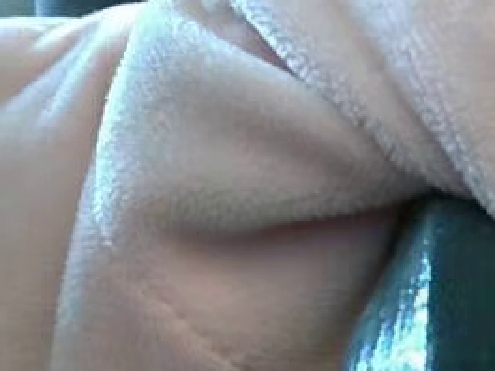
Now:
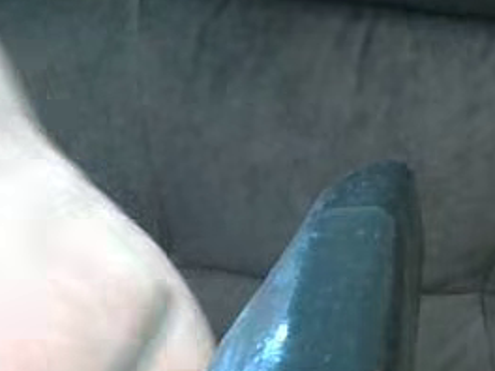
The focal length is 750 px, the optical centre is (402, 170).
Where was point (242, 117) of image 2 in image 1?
hidden
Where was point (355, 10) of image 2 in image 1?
out of view
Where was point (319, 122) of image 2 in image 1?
out of view
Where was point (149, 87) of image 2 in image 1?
hidden
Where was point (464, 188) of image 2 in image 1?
out of view
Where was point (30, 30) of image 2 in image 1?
hidden
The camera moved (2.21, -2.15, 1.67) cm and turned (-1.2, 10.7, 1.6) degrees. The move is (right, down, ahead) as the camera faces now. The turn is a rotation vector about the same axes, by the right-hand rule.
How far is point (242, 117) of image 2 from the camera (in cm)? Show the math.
Same point in image 1: hidden, so can't triangulate
Depth by eye ~ 48.0 cm
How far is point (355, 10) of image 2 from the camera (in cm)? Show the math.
Same point in image 1: out of view, so can't triangulate
Depth by eye ~ 48.2 cm
